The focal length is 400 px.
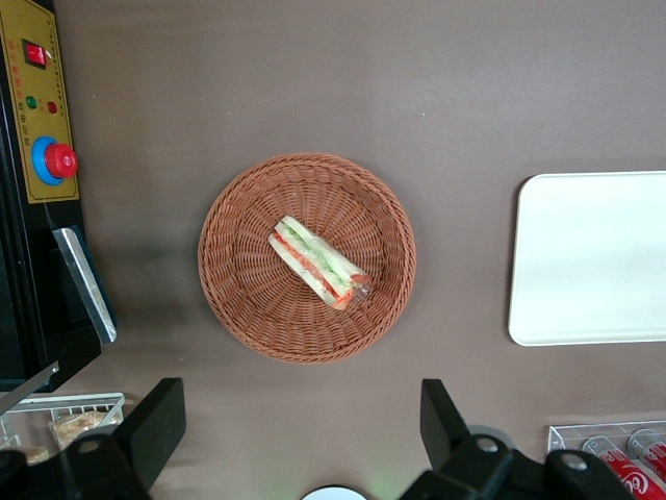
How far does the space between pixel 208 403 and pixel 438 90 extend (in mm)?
589

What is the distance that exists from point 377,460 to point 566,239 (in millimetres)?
471

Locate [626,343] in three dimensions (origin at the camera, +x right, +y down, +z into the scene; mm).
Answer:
(466, 140, 642)

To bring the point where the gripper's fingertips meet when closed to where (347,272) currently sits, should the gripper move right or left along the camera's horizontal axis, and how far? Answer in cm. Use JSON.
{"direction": "right", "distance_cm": 2.6}

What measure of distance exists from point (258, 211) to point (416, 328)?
11.77 inches

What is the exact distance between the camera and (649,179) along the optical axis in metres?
0.582

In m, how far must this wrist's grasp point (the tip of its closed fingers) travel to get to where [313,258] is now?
0.347

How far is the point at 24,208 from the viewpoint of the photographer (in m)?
0.451

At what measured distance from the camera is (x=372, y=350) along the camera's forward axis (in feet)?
2.086

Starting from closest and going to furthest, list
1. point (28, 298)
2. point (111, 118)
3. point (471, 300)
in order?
point (28, 298) → point (111, 118) → point (471, 300)

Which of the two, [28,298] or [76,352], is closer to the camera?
[28,298]

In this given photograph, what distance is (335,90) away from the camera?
0.546 metres

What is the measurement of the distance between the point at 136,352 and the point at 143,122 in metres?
0.346

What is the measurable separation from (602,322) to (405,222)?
1.224ft

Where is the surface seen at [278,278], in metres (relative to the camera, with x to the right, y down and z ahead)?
(-0.084, 0.034, 0.593)

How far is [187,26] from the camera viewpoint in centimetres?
52.5

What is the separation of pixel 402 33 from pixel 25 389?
2.002 feet

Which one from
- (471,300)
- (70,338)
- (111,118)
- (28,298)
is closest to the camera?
(28,298)

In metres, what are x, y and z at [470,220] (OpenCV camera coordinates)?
(0.198, -0.051, 0.591)

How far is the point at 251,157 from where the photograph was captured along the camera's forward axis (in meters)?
0.564

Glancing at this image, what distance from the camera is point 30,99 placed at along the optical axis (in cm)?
46.6

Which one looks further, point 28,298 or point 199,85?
point 199,85

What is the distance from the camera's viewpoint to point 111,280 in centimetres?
60.1

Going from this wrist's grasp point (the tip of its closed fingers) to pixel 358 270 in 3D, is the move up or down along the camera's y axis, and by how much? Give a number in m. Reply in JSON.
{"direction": "up", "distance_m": 0.033}

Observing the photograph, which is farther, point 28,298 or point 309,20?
point 309,20

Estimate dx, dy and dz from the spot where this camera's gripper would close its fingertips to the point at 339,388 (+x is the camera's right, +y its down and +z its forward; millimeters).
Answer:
(18, 161, 487)

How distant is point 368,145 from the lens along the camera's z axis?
1.849ft
